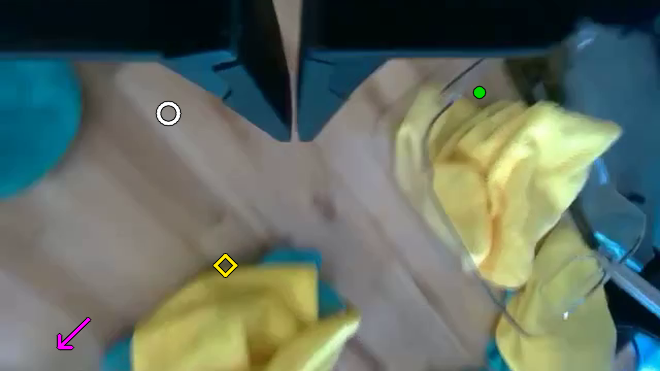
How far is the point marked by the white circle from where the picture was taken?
27.3 centimeters

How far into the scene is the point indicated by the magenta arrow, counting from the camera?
28.7 centimeters

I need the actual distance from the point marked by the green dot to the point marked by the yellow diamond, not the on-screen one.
31.6 centimeters

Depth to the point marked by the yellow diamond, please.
31.7 centimeters

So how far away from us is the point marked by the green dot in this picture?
35.8 centimeters

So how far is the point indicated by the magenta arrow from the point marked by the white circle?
22.4 centimeters

